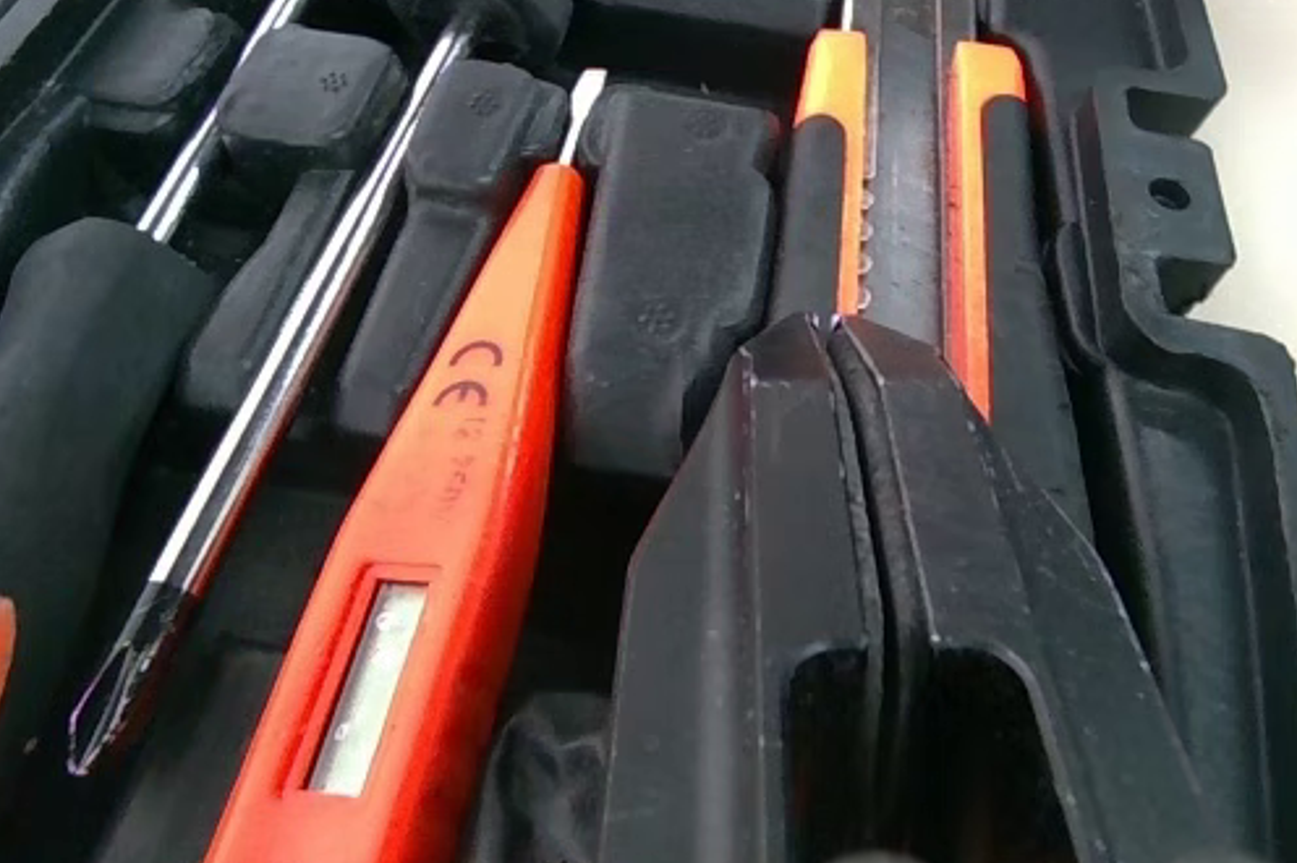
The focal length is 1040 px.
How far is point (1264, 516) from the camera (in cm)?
9.3
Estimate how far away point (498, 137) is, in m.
0.120
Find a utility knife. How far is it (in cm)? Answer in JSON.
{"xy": [903, 142], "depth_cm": 12.8}
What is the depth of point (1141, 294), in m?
0.107
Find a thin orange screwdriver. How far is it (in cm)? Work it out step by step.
Location: (432, 558)
Edges: (338, 529), (523, 602)
Span in pixels = sqrt((523 - 338)**2 + (602 - 529)**2) = 199 px
True span ~ 1.7 cm
Distance from the camera = focal length * true span / span in pixels = 1040 * 1.7 / 199 = 8.9 cm
